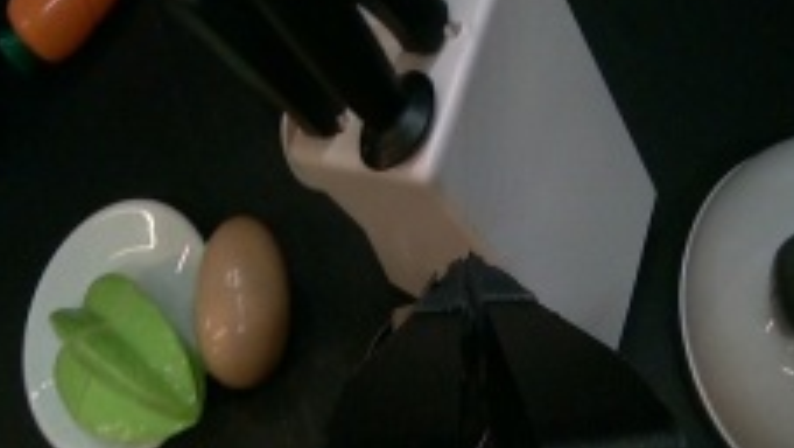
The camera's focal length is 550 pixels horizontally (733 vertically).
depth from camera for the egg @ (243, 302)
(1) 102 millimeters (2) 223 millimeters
2
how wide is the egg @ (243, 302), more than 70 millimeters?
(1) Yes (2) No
2
